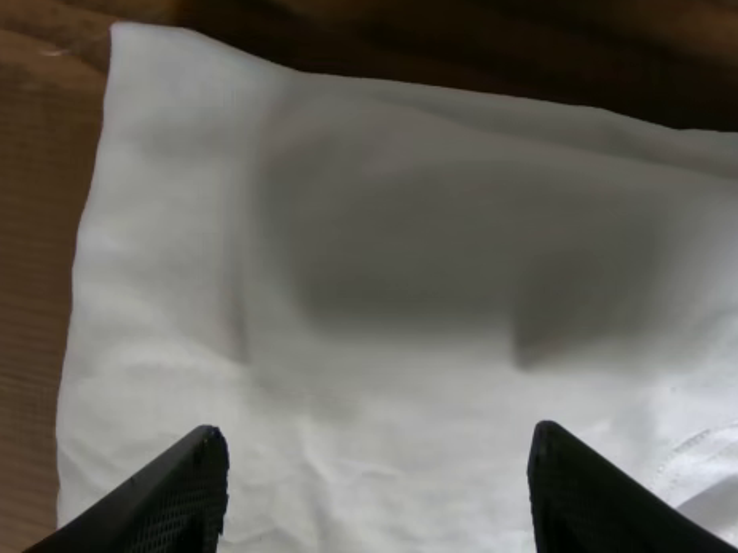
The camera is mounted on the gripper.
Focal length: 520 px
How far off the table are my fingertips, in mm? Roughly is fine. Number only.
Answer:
65
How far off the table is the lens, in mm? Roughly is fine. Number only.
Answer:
150
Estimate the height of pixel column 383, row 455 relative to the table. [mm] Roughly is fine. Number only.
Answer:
16
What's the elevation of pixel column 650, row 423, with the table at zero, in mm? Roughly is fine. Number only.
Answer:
15
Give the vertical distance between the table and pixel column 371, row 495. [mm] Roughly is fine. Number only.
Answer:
16
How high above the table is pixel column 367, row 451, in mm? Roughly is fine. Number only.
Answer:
16
